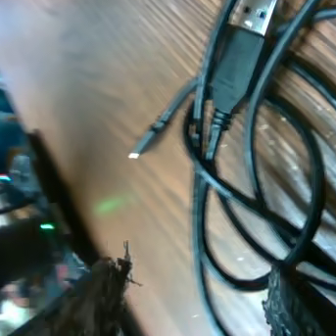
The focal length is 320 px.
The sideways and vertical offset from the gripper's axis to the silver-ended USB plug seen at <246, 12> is 17 millimeters right and 71 millimeters up.
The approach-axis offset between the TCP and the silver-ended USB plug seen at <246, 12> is 55 millimeters.
